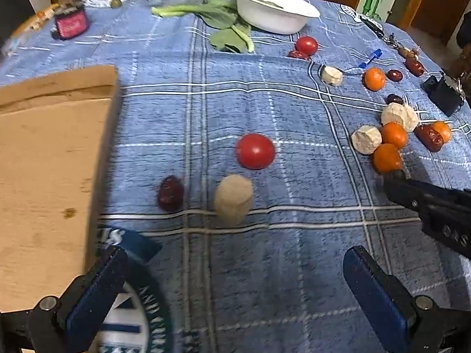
the white bowl camera depth - 312 millimetres
the dark date aperture needed - 20 millimetres
est. length of the dark date - 29 millimetres
the tomato width (real) - 34 millimetres
breadth of the pale chunk - 28 millimetres
the tomato vs the small jar closest - the tomato
